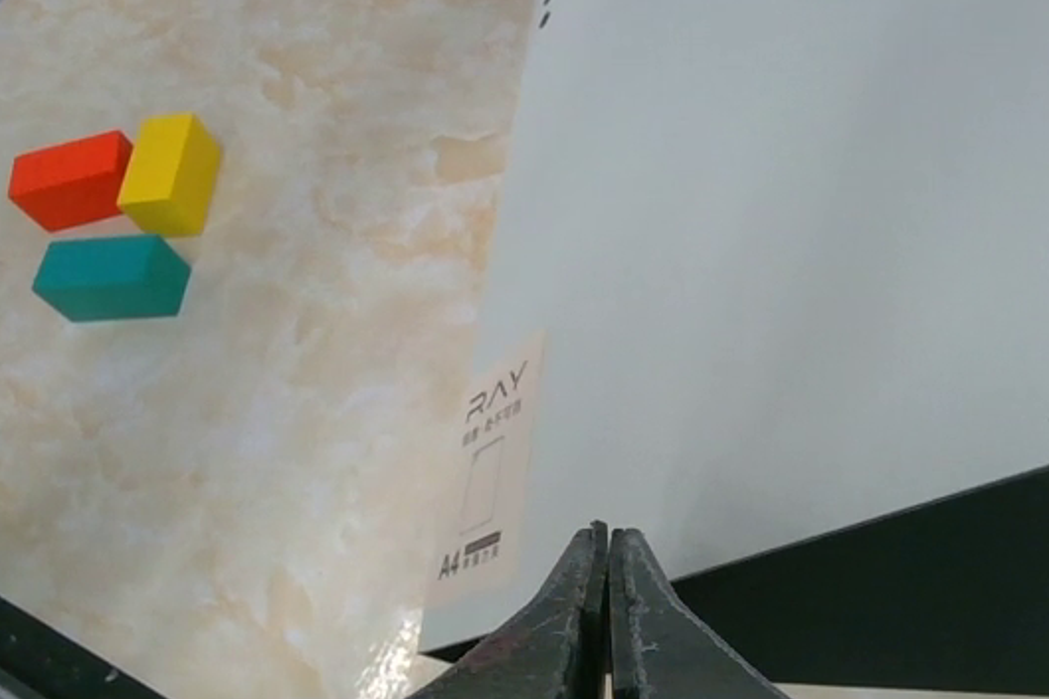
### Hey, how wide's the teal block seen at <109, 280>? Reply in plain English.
About 0.033 m, judging by the image.

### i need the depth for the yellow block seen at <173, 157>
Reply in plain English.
Roughly 0.368 m.

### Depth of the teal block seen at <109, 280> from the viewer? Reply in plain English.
Maybe 0.340 m.

